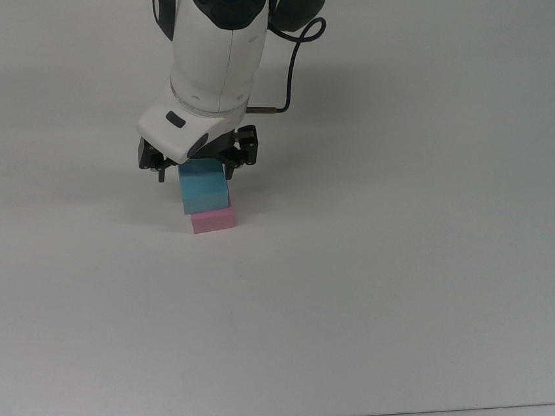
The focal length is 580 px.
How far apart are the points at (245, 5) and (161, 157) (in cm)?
30.4
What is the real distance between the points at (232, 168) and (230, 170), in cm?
0.4
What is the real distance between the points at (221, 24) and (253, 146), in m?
0.254
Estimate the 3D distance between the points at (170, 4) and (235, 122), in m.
0.144
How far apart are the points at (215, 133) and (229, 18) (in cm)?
15.2
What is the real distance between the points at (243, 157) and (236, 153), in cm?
1.2
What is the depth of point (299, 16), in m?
0.603
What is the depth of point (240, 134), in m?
0.726
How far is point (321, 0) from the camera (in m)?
0.611
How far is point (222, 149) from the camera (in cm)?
68.3
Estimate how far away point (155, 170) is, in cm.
76.1
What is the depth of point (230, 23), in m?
0.494
